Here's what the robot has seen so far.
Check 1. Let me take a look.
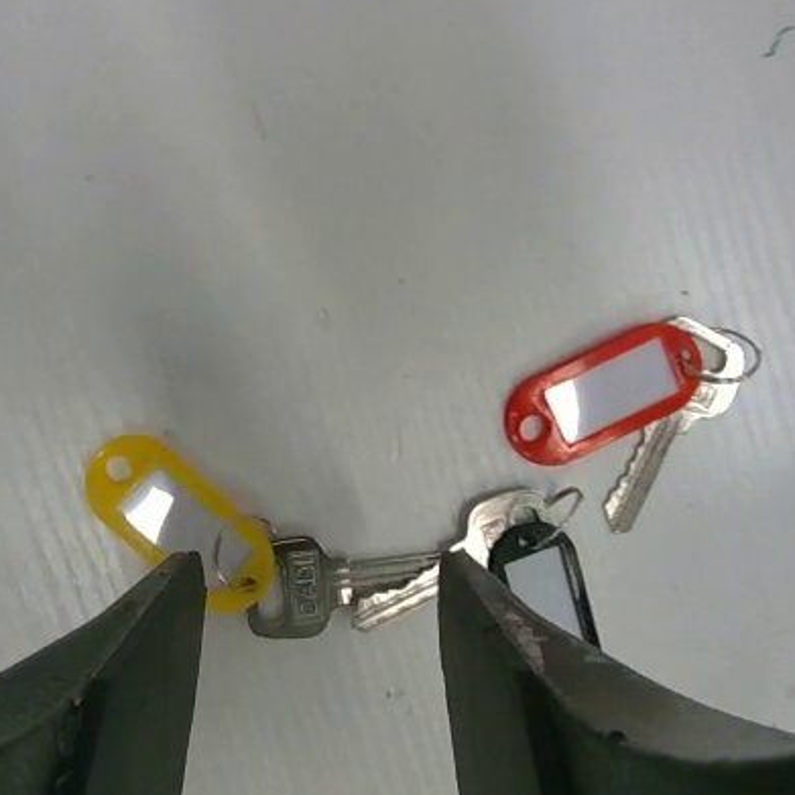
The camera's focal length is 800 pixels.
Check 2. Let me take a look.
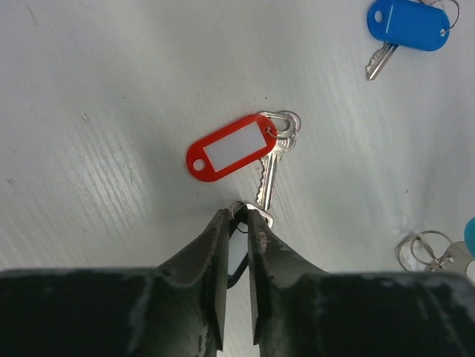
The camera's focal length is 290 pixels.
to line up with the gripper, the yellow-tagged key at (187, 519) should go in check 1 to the right.
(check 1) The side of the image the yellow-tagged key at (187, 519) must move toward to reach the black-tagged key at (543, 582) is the right.
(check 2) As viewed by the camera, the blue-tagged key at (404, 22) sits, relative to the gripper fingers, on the right.
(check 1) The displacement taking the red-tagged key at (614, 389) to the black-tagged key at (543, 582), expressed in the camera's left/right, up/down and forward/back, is 1.6 cm left, 4.5 cm down and 0.4 cm forward.
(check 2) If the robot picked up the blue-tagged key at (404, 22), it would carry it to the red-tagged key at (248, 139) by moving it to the left in the frame.
